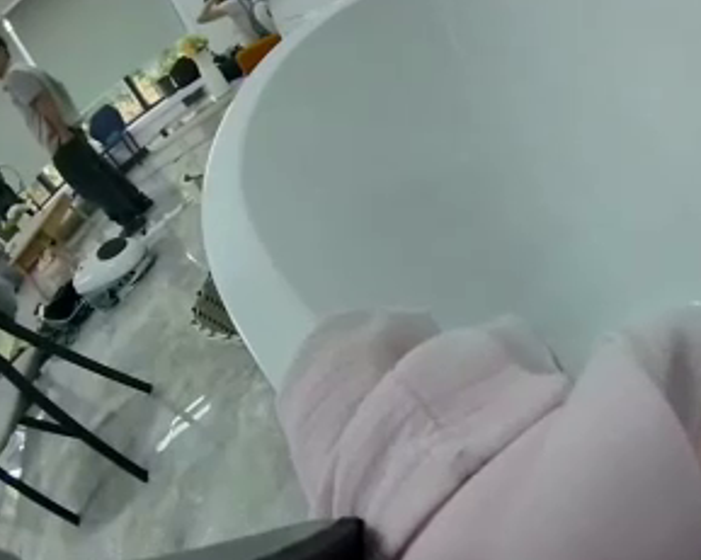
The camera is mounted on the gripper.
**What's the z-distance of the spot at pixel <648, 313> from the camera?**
Roughly 41.9 cm.

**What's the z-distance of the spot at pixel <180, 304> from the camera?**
Roughly 166.7 cm.

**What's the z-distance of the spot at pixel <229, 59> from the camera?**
Roughly 320.5 cm.

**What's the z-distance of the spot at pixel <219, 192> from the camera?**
Roughly 26.9 cm.

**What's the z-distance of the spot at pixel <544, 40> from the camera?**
Roughly 42.2 cm.

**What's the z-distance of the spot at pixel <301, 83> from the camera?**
Roughly 35.5 cm.

